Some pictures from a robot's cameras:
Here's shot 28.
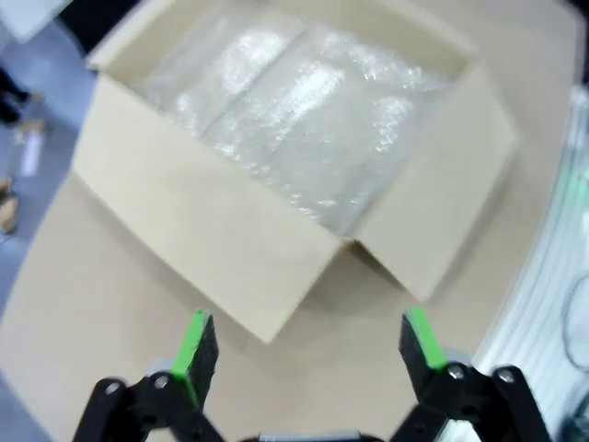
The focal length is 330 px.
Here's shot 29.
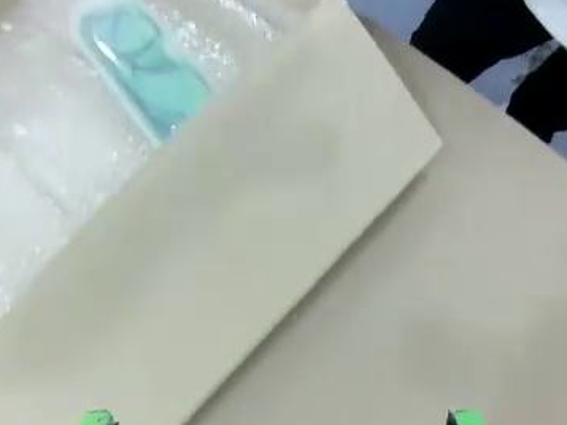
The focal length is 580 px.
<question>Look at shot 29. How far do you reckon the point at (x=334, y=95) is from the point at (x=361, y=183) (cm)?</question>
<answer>~5.8 cm</answer>
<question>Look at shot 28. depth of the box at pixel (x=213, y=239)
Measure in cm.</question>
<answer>30.9 cm.</answer>
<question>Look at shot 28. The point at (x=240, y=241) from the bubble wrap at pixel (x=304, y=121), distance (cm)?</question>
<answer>About 17.6 cm.</answer>
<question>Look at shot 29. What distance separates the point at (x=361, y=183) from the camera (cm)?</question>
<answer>It's about 36.6 cm away.</answer>
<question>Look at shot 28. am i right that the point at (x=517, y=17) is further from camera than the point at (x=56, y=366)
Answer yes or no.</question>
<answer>yes</answer>
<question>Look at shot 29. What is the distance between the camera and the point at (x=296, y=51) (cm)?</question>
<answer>33.6 cm from the camera.</answer>
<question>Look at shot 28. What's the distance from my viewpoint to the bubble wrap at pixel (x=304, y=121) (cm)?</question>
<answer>Approximately 38.7 cm.</answer>
